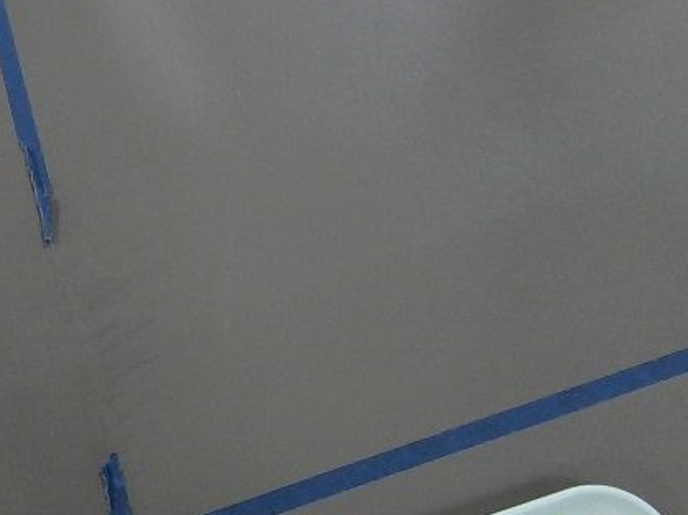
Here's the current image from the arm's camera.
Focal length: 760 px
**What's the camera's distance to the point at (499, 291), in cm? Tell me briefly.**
In this image, the depth of the point at (499, 291) is roughly 35.5 cm.

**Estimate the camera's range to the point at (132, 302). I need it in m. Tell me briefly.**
The point at (132, 302) has a depth from the camera of 0.345 m.

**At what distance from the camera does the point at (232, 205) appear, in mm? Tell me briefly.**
The camera sees the point at (232, 205) at a depth of 365 mm.

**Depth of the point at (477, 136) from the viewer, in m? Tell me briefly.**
The range from the camera to the point at (477, 136) is 0.385 m.

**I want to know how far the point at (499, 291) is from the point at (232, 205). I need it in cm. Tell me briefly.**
Taking depth into account, the point at (499, 291) and the point at (232, 205) are 13.2 cm apart.

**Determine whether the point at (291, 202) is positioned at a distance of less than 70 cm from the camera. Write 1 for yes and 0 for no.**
1

